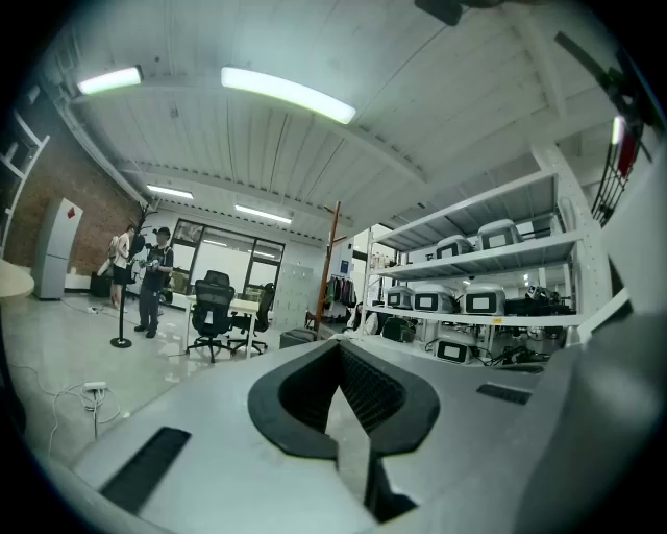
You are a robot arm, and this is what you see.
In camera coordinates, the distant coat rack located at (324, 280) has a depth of 0.89 m.
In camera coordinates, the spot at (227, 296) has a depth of 1.67 m.
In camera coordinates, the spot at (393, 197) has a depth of 2.43 m.
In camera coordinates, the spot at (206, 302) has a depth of 1.54 m.
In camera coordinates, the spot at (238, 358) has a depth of 1.76 m.
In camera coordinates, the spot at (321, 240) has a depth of 4.90 m.
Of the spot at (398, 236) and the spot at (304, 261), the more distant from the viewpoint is the spot at (304, 261).
